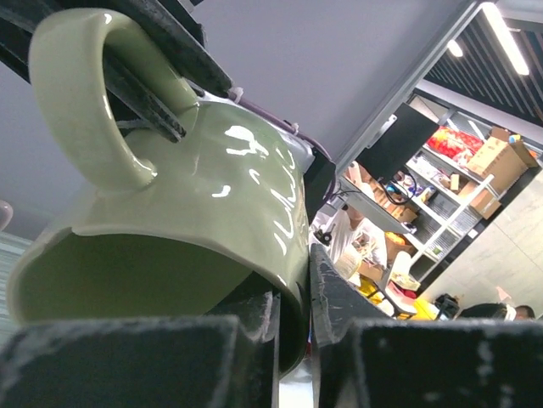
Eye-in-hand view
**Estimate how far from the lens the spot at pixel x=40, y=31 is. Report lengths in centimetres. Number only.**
8.0

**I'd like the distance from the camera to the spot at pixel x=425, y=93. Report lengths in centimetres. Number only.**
476.9

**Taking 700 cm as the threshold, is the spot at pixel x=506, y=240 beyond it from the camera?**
Nope.

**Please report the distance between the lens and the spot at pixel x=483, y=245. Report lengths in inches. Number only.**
149.5

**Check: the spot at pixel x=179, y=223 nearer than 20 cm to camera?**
Yep.

